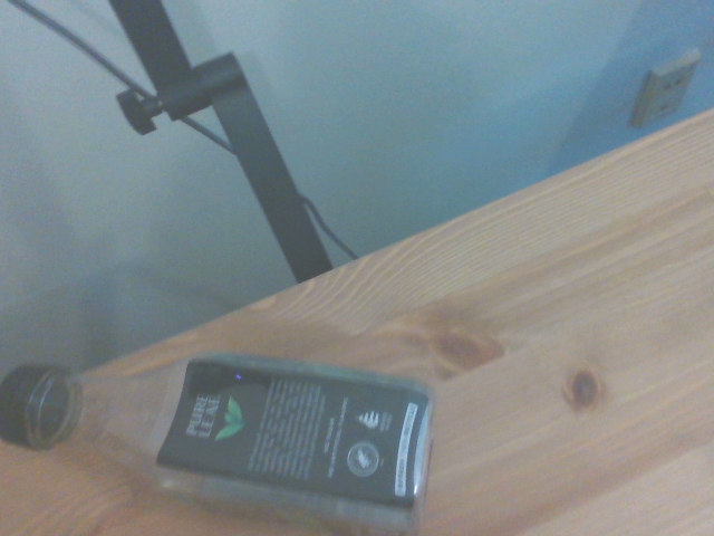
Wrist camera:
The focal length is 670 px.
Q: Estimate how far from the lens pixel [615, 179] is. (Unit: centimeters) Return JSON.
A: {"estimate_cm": 39.7}
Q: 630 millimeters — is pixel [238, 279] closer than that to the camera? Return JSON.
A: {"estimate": false}
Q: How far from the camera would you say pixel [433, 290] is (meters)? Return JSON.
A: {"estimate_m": 0.374}
